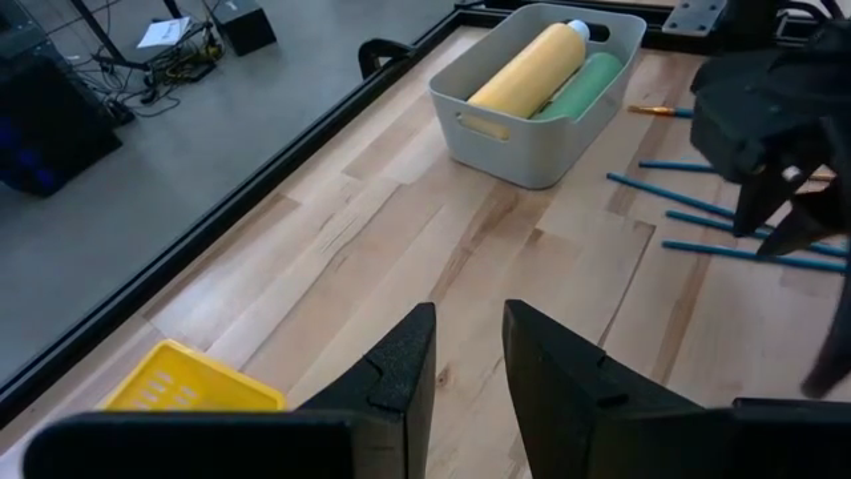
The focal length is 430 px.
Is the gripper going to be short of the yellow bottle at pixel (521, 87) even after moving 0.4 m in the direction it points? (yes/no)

no

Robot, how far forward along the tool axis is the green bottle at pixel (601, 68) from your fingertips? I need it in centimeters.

About 35.6 cm along the axis.

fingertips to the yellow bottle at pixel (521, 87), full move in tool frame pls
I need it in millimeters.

Move the gripper 72 mm right, 56 mm up and 314 mm forward.

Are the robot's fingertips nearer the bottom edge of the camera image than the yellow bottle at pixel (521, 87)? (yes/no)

Yes.

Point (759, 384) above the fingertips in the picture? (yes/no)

No.

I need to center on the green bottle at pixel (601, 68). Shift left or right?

Right for the green bottle at pixel (601, 68).

